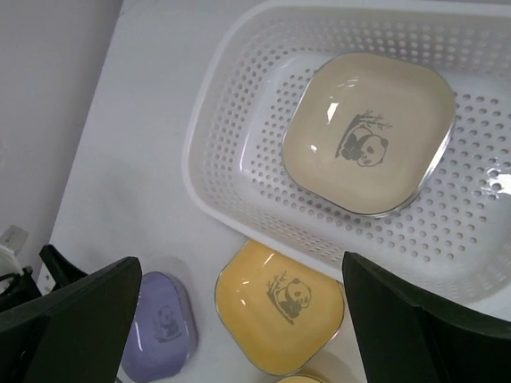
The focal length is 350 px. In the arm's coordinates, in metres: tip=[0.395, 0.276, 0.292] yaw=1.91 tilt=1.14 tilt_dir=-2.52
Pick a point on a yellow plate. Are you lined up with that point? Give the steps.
Yellow plate: pixel (279, 308)
Spot straight below the gripper: (378, 273)
Gap right in the image ≈ -0.120 m
Gap up in the image ≈ -0.038 m
Image right, in the arm's axes = (cos(yaw), sin(yaw)) = (cos(1.91), sin(1.91)) = (-0.333, 0.943)
Image up, in the arm's axes = (-sin(yaw), cos(yaw)) = (-0.943, -0.333)
Move = gap right × image right + gap up × image up = -0.120 × (-0.333, 0.943) + (-0.038) × (-0.943, -0.333) = (0.076, -0.101) m
New position = tip + move = (0.395, 0.276) + (0.076, -0.101) = (0.471, 0.175) m
Distance to move = √(0.076² + (-0.101)²) = 0.126 m
Lined up (within 0.02 m)? 0.126 ≥ 0.02, so no
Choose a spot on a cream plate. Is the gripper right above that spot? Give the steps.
Cream plate: pixel (368, 134)
Spot straight below the gripper: (378, 273)
Gap right in the image ≈ 0.005 m, ignoring height (the point only appears left of the landing spot because of the viewpoint)
Gap up in the image ≈ 0.141 m
Image right, in the arm's axes = (cos(yaw), sin(yaw)) = (cos(1.91), sin(1.91)) = (-0.333, 0.943)
Image up, in the arm's axes = (-sin(yaw), cos(yaw)) = (-0.943, -0.333)
Move = gap right × image right + gap up × image up = 0.005 × (-0.333, 0.943) + 0.141 × (-0.943, -0.333) = (-0.135, -0.042) m
New position = tip + move = (0.395, 0.276) + (-0.135, -0.042) = (0.260, 0.234) m
Distance to move = √((-0.135)² + (-0.042)²) = 0.141 m
Lined up (within 0.02 m)? 0.141 ≥ 0.02, so no
